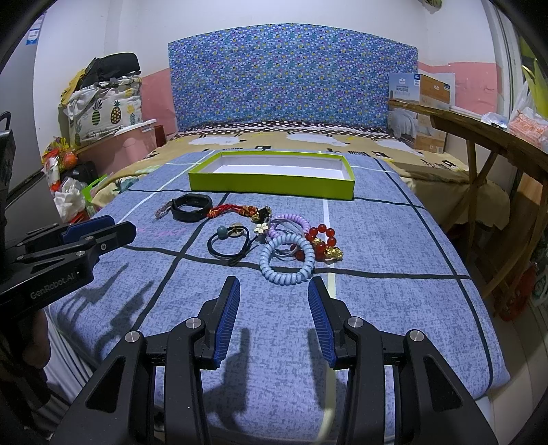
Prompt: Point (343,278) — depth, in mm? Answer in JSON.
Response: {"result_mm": 184}

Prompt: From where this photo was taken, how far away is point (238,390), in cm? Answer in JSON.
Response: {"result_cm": 10.4}

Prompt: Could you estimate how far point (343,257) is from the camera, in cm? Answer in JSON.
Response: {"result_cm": 21.2}

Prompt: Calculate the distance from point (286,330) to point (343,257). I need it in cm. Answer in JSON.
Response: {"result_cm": 10.3}

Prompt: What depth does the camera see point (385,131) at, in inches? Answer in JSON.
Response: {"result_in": 53.1}

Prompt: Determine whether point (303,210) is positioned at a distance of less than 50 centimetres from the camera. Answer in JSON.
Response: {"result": true}

